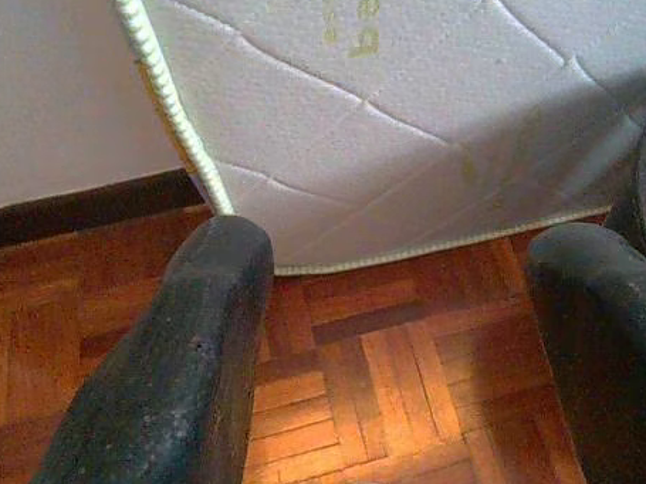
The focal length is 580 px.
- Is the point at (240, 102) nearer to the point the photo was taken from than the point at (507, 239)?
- Yes.
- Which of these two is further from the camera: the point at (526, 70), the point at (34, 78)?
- The point at (34, 78).
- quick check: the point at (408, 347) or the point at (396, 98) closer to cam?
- The point at (396, 98).
